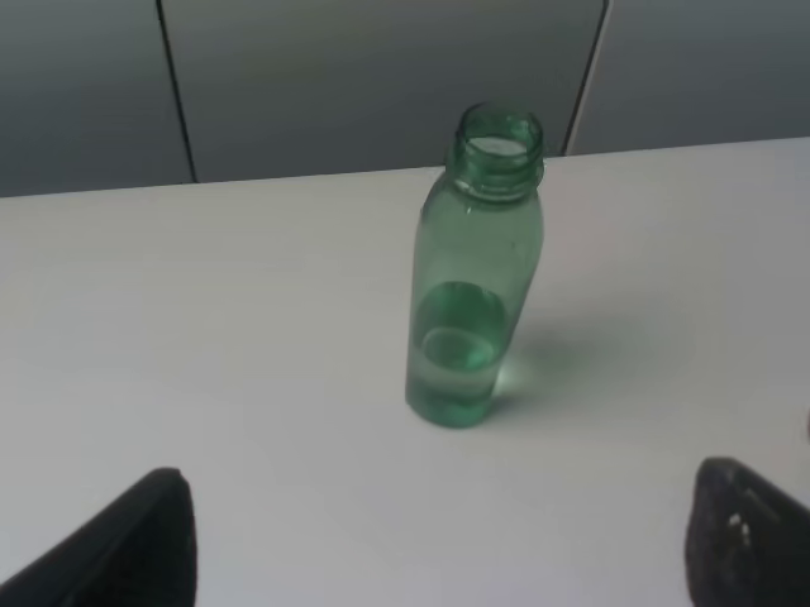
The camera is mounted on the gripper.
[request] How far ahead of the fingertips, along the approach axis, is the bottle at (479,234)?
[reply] 9.2 inches
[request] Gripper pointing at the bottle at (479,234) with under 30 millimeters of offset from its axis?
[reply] no
